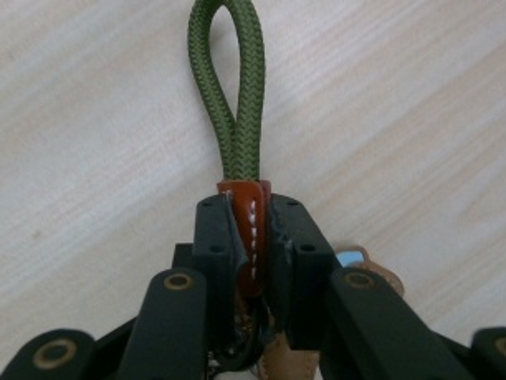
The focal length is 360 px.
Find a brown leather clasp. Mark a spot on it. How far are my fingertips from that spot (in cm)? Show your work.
Where the fingertips would meet: at (248, 222), depth ≈ 11.4 cm
Brown leather clasp: at (250, 194), depth ≈ 9.5 cm
Ahead = object depth - fingertip depth = 9.5 - 11.4 = -1.9 cm
Right of the fingertips ≈ -0.1 cm
Down from the fingertips ≈ -0.9 cm
Straight-line distance = sqrt(ahead^2 + right^2 + down^2) = sqrt((-1.9)^2 + (-0.1)^2 + (-0.9)^2) = 2.1 cm
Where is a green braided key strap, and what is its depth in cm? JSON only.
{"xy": [237, 129], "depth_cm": 9.6}
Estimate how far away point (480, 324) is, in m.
0.12
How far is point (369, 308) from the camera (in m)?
0.06
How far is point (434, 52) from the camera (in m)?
0.13
